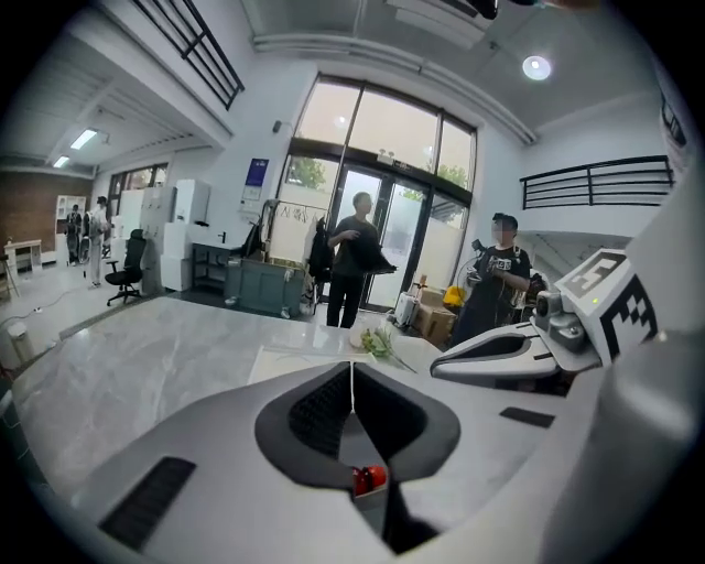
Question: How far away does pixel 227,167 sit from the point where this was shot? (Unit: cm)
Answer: Somewhere near 204.3 cm.

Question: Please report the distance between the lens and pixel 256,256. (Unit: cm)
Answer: I'd say 230.1 cm.

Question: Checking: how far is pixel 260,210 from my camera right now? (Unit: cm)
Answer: Pixel 260,210 sits about 227.2 cm away.

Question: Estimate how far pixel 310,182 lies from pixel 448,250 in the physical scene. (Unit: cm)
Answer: Somewhere around 288.9 cm.

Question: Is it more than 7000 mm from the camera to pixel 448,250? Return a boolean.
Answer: False

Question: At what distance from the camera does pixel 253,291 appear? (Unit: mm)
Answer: 2077 mm or so.

